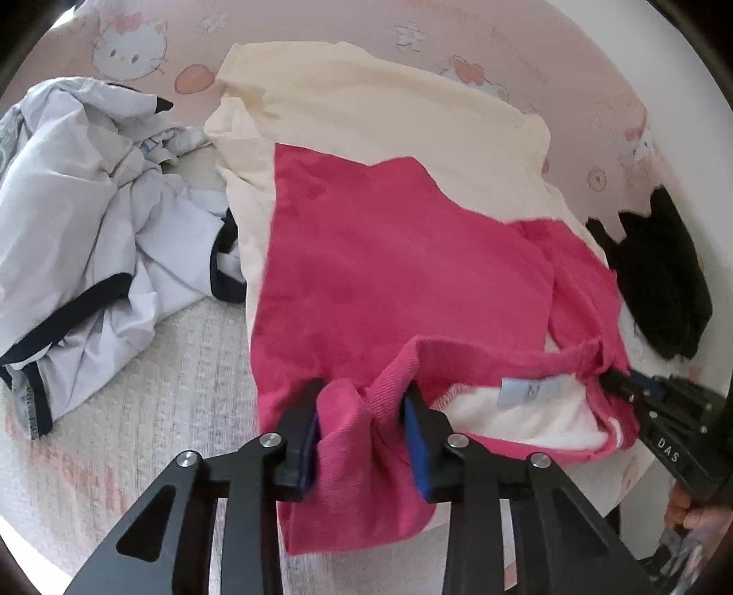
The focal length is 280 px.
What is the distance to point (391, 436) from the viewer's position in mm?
100

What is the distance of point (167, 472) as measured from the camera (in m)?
0.05

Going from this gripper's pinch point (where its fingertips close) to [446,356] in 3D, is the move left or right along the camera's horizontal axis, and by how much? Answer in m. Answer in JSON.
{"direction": "right", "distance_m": 0.039}

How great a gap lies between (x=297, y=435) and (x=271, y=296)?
70 mm

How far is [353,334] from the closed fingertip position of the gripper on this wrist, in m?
0.02

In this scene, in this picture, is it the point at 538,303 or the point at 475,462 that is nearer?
the point at 475,462

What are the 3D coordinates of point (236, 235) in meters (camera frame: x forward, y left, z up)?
(0.148, 0.073, 0.043)

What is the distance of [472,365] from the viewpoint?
0.13m

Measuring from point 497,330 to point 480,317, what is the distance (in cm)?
1.4

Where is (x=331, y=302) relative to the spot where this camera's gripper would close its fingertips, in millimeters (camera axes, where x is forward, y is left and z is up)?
(10, 15, 38)

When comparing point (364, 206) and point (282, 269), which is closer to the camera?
point (282, 269)

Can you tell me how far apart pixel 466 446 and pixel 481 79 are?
1.650ft

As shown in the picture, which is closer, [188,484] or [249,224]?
[188,484]

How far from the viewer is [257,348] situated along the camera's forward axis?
11.5 centimetres

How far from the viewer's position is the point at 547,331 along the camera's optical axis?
0.580 feet

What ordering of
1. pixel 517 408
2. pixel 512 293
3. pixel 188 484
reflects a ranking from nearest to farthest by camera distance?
pixel 188 484
pixel 517 408
pixel 512 293

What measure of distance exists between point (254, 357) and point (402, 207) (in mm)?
153

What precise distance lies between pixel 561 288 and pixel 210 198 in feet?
0.95

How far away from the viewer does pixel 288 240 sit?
0.15m

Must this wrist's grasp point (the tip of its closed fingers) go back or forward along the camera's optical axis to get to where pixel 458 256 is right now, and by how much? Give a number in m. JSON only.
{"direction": "forward", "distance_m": 0.058}

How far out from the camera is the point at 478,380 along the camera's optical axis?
0.440 ft

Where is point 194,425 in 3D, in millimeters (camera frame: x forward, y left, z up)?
(101, 75, -52)

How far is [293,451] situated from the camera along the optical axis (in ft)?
0.23

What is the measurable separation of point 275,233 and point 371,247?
2.28 inches

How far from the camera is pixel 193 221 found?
143mm

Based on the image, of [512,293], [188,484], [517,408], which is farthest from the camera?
[512,293]

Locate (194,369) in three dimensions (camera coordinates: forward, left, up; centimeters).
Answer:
(11.4, 7.9, -2.9)
